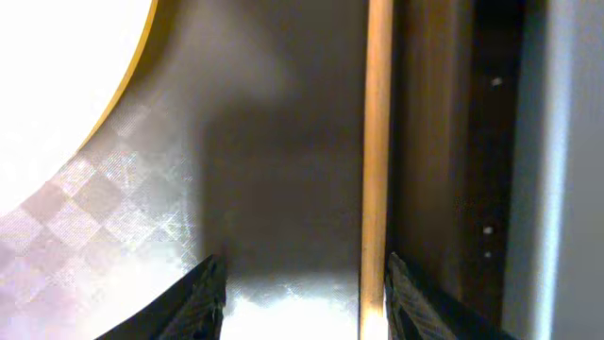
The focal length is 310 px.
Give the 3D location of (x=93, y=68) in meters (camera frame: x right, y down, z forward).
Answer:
(-0.054, -0.026, 0.080)

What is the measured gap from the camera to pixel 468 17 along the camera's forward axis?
3.49 inches

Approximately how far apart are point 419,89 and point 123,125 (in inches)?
3.58

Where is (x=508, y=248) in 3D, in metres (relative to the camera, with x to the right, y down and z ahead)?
(0.070, 0.027, 0.102)

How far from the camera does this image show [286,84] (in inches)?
3.64

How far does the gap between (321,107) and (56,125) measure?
0.073 meters

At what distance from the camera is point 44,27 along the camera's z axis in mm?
84

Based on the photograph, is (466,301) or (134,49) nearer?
(134,49)

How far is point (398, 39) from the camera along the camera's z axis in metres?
0.093

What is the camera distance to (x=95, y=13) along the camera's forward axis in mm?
81

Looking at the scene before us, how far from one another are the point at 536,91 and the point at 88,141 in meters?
0.138

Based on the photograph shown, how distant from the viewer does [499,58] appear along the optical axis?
9.3 cm

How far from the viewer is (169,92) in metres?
0.092

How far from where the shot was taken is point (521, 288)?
10.0 cm

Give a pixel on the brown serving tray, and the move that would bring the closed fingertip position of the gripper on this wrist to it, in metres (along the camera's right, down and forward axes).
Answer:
[264, 189], offset (-0.011, -0.028, 0.001)

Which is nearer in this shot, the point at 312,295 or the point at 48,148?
the point at 48,148
